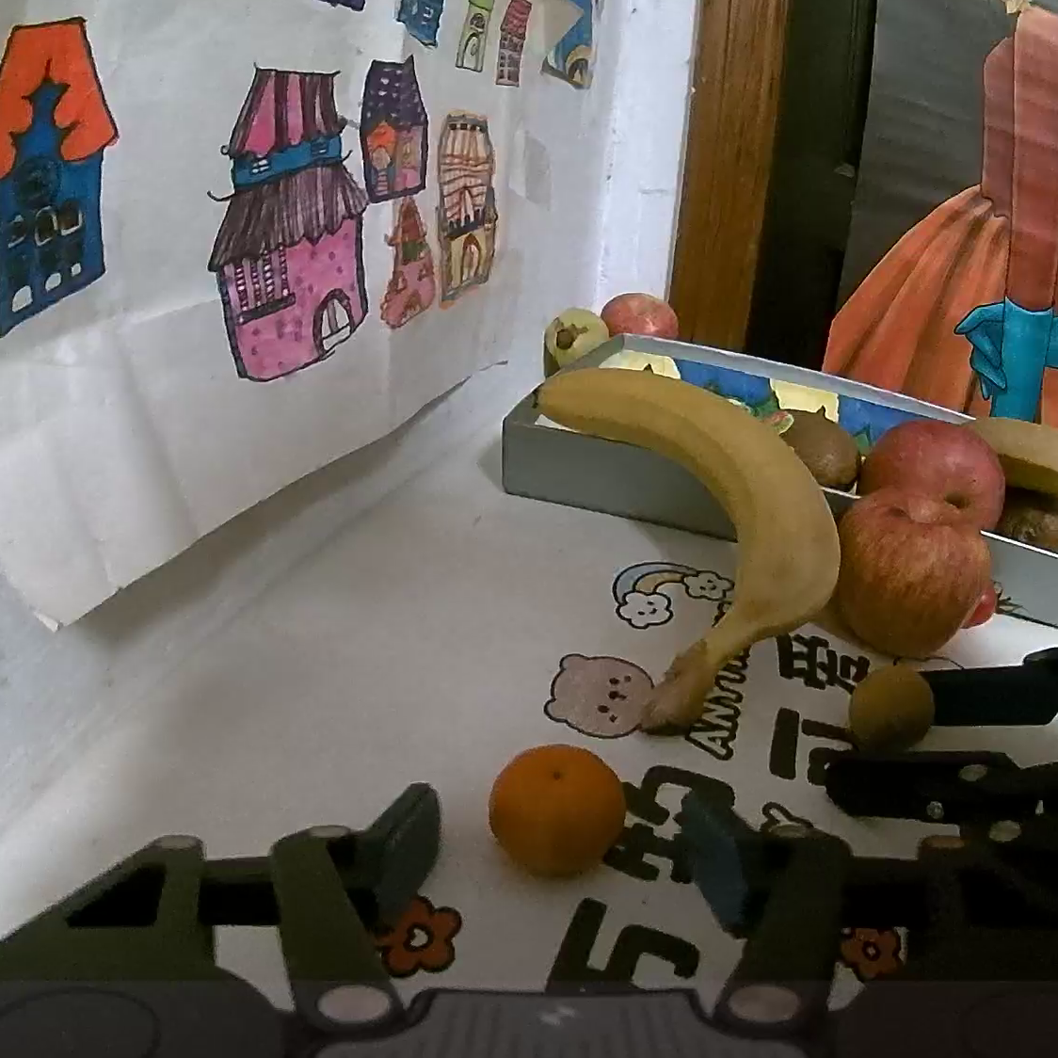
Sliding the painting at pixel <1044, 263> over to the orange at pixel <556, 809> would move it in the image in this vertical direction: down.
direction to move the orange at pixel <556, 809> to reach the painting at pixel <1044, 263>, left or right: right
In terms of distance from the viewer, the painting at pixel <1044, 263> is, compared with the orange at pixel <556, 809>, farther.
